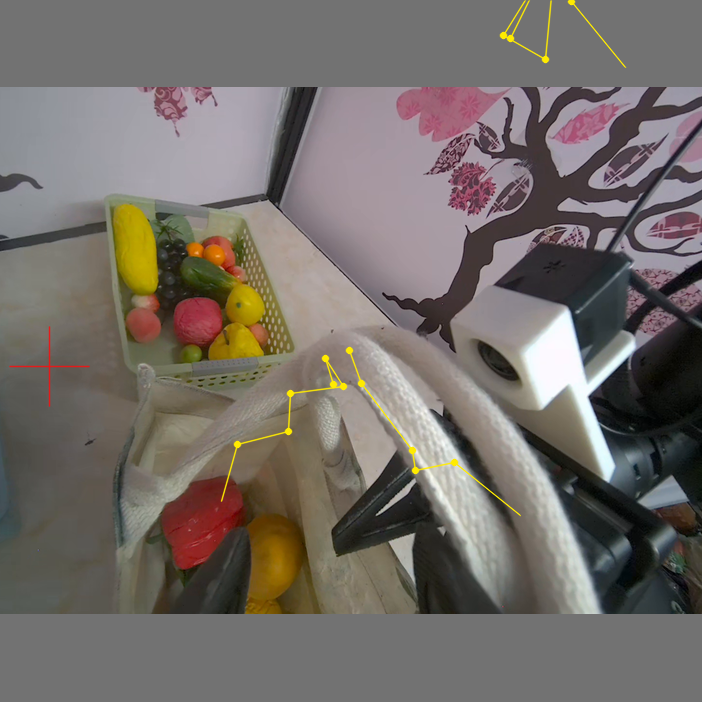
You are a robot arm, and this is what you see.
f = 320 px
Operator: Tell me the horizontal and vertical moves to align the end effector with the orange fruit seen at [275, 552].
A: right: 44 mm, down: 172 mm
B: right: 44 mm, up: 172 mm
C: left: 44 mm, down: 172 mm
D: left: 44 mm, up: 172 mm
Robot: C: left: 44 mm, down: 172 mm
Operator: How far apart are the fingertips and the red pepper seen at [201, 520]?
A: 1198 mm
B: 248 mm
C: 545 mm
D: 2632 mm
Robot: B: 248 mm
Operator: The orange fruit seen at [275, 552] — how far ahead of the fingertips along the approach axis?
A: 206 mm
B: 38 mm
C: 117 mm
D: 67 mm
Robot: C: 117 mm
